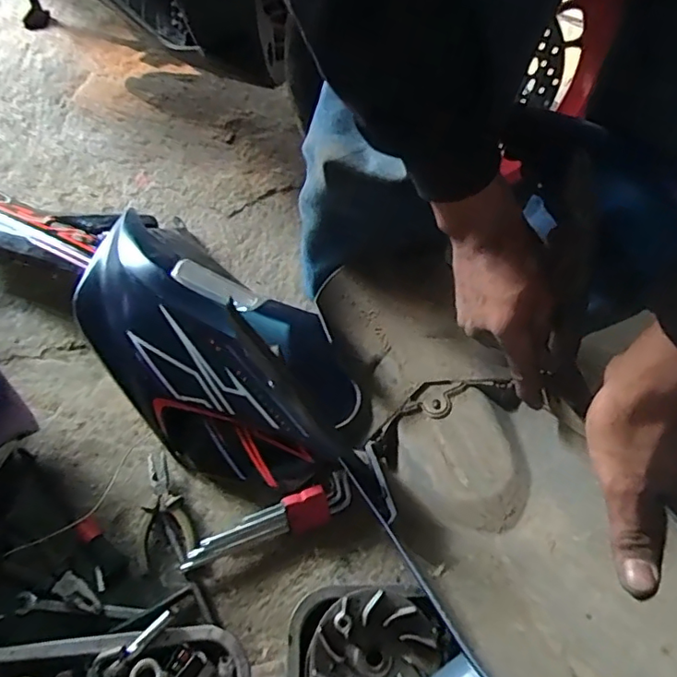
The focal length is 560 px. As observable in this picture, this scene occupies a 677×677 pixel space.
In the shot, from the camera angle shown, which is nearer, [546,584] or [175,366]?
[546,584]

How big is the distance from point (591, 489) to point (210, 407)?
434 mm

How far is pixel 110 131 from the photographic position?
3.465ft

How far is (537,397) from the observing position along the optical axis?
1.359 ft

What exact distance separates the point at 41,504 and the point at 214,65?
2.055ft

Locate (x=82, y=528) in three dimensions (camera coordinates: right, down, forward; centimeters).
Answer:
(-29.6, 21.9, 64.3)

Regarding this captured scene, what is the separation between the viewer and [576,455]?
16.08 inches

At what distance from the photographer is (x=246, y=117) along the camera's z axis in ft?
3.60

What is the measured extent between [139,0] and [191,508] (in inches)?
29.80

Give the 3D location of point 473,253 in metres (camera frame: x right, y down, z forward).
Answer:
(0.095, -0.060, 0.389)

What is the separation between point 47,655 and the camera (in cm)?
48.1

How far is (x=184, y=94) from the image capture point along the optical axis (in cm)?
113.2

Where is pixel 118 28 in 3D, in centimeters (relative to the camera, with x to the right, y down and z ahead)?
(-48.1, -67.9, 121.7)

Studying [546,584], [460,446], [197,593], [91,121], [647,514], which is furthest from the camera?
[91,121]

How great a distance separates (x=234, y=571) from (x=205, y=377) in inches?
9.01

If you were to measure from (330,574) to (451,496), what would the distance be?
287mm

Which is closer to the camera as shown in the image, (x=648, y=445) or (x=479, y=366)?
(x=648, y=445)

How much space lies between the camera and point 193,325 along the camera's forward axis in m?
0.67

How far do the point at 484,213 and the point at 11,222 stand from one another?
73.5 centimetres

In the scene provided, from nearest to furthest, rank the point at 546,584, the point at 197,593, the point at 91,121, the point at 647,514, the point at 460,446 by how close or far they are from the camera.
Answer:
the point at 647,514
the point at 546,584
the point at 460,446
the point at 197,593
the point at 91,121

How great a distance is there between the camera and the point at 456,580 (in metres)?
0.35

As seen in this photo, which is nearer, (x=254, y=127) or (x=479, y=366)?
(x=479, y=366)

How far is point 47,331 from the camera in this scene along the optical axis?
804 mm
